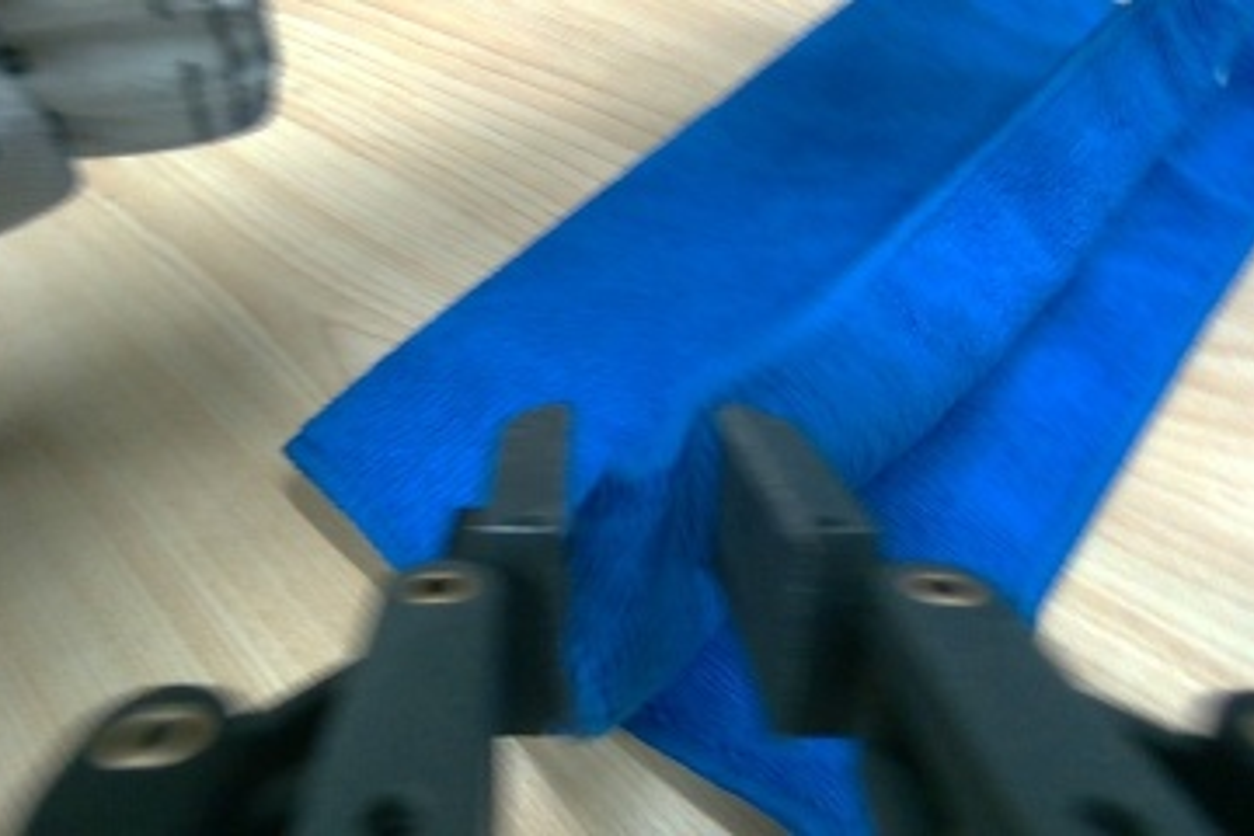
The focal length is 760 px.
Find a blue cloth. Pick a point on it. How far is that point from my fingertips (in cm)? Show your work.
Where the fingertips would meet: at (636, 461), depth ≈ 11.2 cm
Blue cloth: at (914, 256), depth ≈ 16.9 cm
Forward = object depth - fingertip depth = 16.9 - 11.2 = 5.7 cm
Right of the fingertips ≈ 6.7 cm
Down from the fingertips ≈ -4.3 cm
Straight-line distance = √(forward² + right² + down²) = √(5.7² + 6.7² + (-4.3)²) = 9.8 cm
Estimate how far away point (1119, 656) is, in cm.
13.7
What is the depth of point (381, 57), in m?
0.296
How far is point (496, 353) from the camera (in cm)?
18.2
